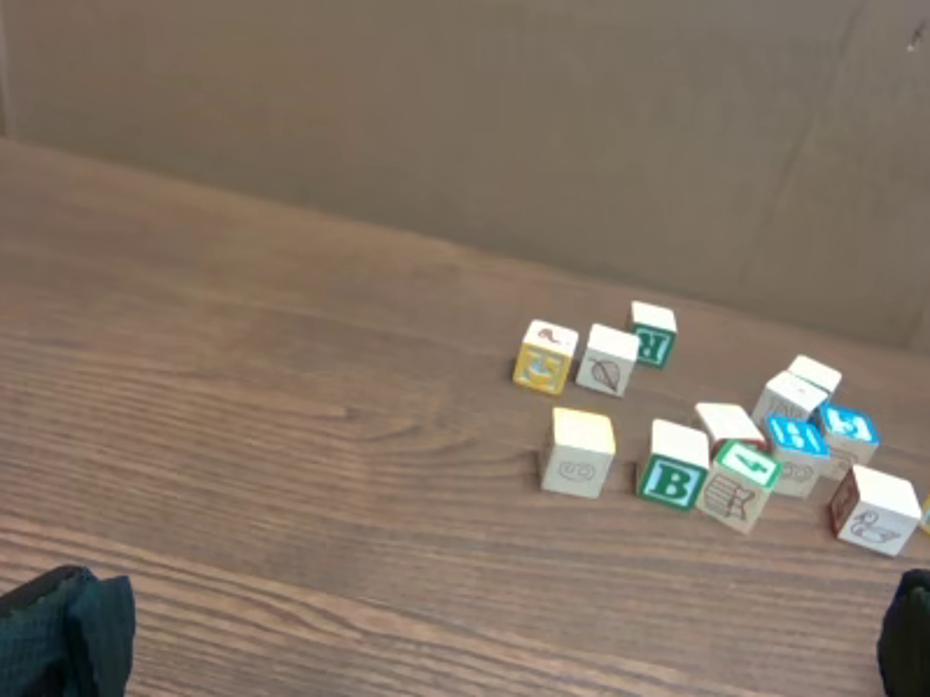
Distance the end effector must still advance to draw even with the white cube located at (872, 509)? 23.5 cm.
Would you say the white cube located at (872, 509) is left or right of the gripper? Right.
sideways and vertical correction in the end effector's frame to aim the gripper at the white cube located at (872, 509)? 20.0 cm to the right / 17.0 cm down.
